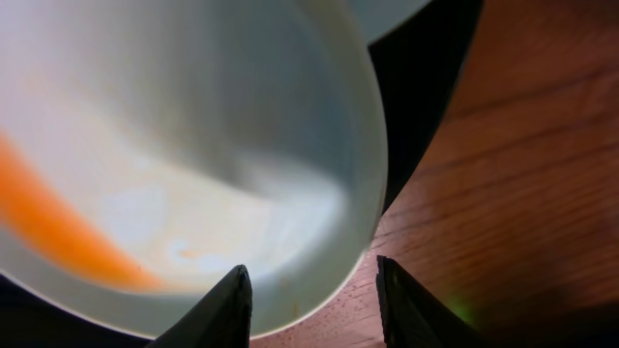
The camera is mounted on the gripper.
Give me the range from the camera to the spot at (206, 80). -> Roughly 12 centimetres.
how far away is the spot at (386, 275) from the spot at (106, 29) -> Roughly 13 centimetres.
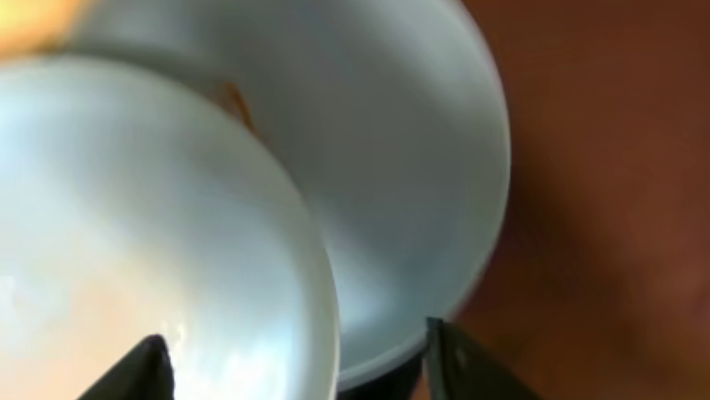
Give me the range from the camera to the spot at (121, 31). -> Roughly 21 centimetres.
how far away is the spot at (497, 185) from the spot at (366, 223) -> Roughly 7 centimetres.
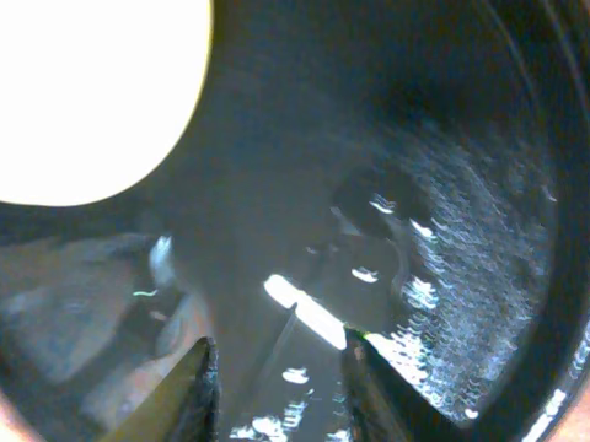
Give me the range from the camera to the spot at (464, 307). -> Roughly 18 centimetres.
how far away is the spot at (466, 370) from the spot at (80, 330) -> Roughly 21 centimetres.
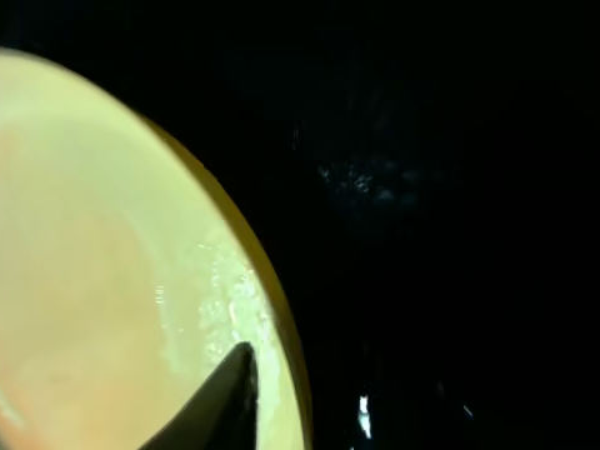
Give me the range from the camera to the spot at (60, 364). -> Roughly 15 centimetres.
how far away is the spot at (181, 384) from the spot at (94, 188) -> Roughly 7 centimetres.
